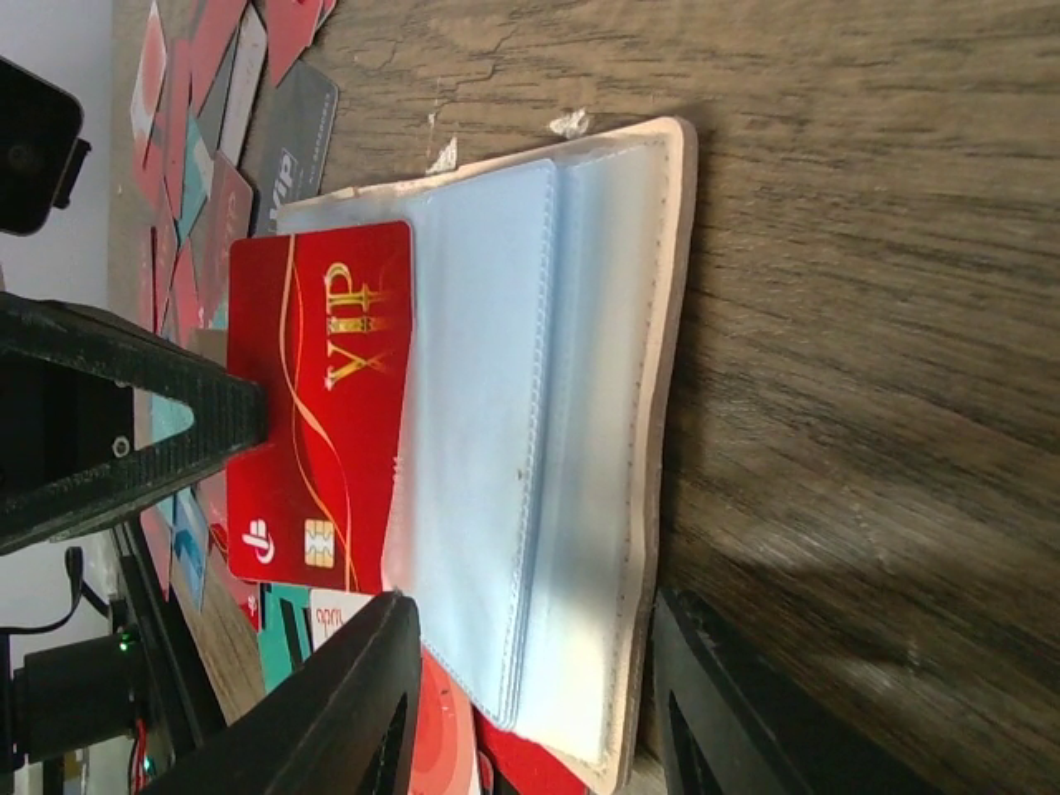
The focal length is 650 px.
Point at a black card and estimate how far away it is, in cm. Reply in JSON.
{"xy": [303, 106], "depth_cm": 20.3}
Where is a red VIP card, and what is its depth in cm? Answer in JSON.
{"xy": [322, 298], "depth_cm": 14.8}
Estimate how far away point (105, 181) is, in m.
0.558
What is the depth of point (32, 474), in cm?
16.1
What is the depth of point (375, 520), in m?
0.146
